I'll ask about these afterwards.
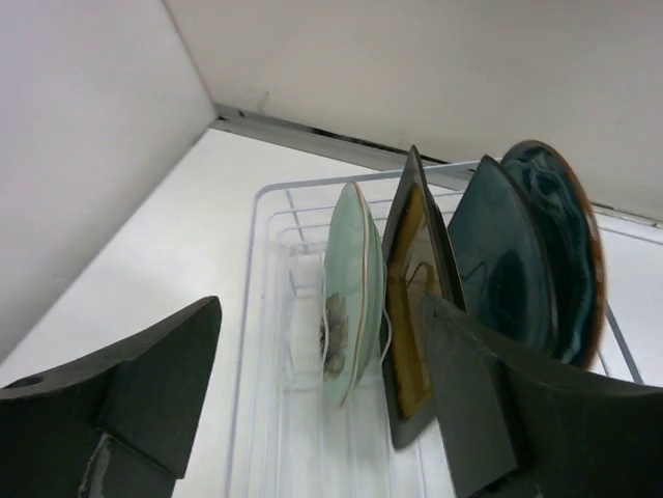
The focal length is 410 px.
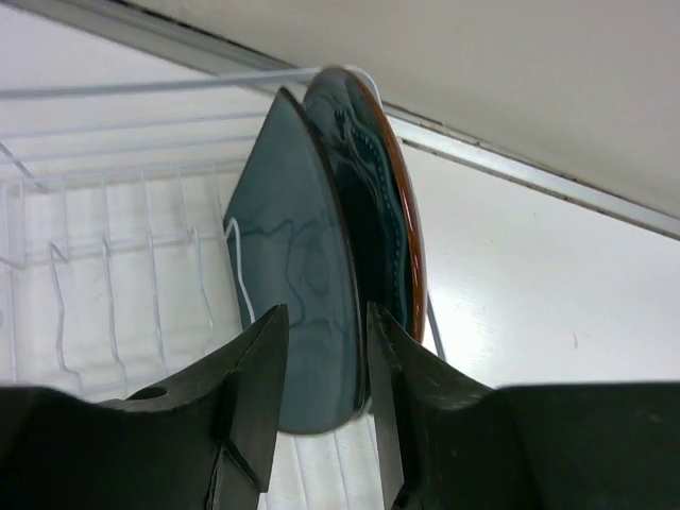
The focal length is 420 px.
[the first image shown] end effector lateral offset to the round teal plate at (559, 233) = right by 0.152 m
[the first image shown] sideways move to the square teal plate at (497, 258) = right by 0.130 m
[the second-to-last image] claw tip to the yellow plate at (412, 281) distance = 0.200 m
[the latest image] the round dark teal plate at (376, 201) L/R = right
